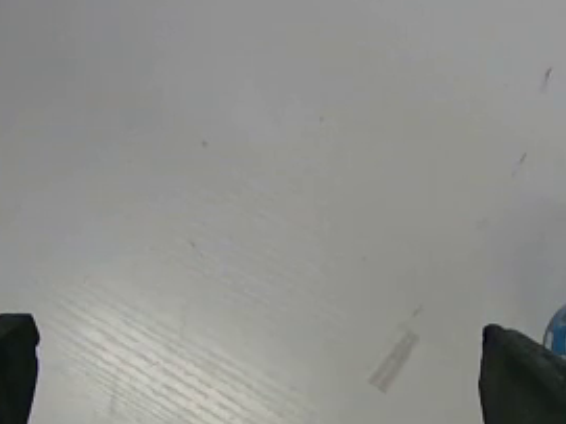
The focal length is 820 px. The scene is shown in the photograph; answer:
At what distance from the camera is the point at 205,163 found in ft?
1.41

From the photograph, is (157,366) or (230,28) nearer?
(157,366)

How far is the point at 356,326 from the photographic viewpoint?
41.1 centimetres

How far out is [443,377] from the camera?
0.41 meters

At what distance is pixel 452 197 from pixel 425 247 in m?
0.03

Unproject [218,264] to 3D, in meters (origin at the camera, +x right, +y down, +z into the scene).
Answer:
(-0.033, 0.027, 0.414)

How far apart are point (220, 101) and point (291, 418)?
0.17 metres

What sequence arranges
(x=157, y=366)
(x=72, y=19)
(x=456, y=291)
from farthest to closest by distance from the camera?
(x=72, y=19) > (x=456, y=291) > (x=157, y=366)

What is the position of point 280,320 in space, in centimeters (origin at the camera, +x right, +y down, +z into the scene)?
(-0.1, 5.4, 40.8)

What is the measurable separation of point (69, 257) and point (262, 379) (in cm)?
11.3

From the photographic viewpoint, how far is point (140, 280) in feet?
1.34

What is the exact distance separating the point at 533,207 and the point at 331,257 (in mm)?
114

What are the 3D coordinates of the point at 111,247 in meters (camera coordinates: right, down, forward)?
(-0.086, 0.018, 0.412)

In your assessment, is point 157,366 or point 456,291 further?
point 456,291

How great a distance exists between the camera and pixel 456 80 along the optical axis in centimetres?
46.0

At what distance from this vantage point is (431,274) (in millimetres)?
423

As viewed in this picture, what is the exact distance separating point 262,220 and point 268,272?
2.8cm

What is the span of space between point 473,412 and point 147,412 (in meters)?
0.16

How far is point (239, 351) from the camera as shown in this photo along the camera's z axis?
0.40 metres

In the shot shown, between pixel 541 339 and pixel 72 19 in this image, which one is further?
pixel 72 19

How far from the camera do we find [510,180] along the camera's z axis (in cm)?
44.4

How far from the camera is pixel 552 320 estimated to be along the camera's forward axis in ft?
1.37

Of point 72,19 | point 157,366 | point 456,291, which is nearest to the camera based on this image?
point 157,366
